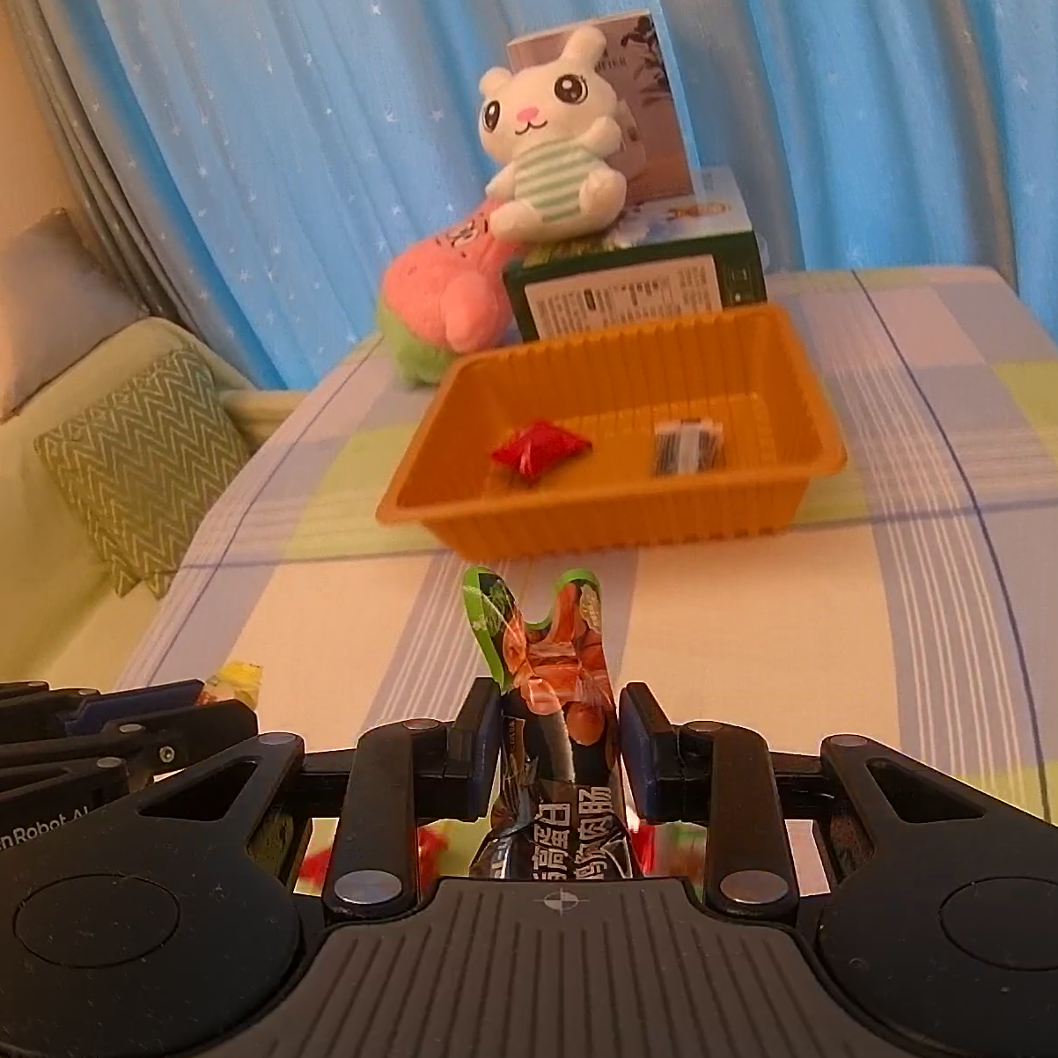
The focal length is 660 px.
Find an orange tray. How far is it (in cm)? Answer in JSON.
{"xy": [739, 369], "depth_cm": 48.4}
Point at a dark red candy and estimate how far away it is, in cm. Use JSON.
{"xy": [534, 449], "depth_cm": 46.6}
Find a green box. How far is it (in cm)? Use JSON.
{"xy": [676, 253], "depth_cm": 45.6}
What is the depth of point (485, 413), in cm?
53.0
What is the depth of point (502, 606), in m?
0.156
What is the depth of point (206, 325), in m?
1.326
